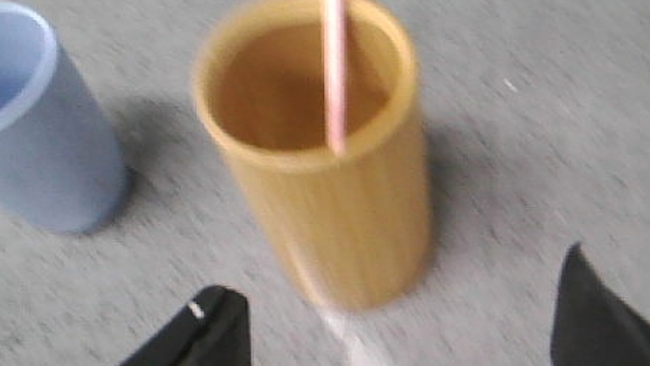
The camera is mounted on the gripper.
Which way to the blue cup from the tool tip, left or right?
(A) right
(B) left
(B) left
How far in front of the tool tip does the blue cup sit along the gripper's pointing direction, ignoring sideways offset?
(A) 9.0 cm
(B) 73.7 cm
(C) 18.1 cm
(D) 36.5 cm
(C) 18.1 cm
